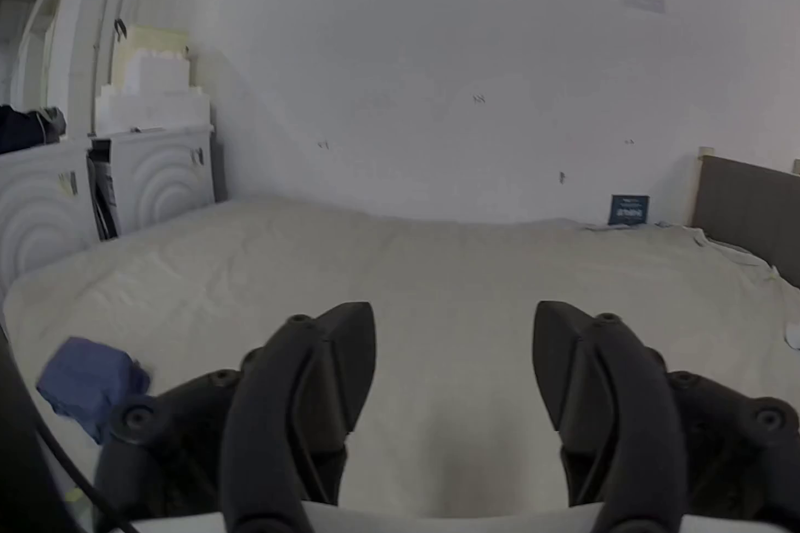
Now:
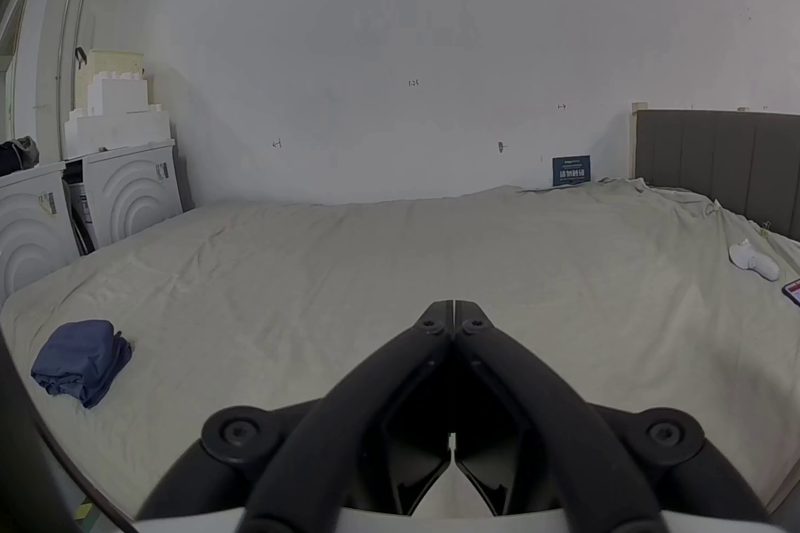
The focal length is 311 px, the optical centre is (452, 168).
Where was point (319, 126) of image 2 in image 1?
[371, 132]
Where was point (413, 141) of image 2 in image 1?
[471, 160]
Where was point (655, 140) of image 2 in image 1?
[720, 192]
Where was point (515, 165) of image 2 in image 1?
[574, 199]
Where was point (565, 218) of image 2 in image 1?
[628, 270]
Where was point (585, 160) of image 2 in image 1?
[644, 200]
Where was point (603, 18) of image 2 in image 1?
[678, 53]
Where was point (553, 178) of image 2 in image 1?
[610, 216]
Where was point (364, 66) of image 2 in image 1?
[426, 74]
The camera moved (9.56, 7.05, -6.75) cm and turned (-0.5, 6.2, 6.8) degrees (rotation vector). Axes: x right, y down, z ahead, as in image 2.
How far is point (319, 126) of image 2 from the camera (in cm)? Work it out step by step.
Match in image 1: (371, 132)
Lens distortion: too large to triangulate
Depth by eye ≈ 123.4 cm
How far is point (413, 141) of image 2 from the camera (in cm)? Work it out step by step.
Match in image 1: (471, 160)
Lens distortion: small
With the camera's turn undone = (471, 160) rotated by (0.5, -6.2, -6.8) degrees = (436, 157)
Parallax in x = 436 − 413 = 23 px
Pixels from centre = 436 − 452 = -16 px
Depth = (focal length × move right − pixels from centre × move ahead) / parallax = (311 × 9.56 − (-16) × (-6.75)) / 23 = (2973.16 − 108) / 23 = 2865.16 / 23 = 124.6 cm
